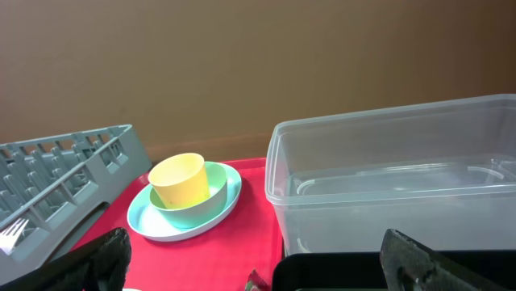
Splitting the image down the middle and listing items per half, on which half's list, left or right, does the pale blue plate at (147, 222) not appear? right
Splitting the photo into two halves along a vertical line through the gripper, is the yellow cup at (178, 179) found in the left or right part? left
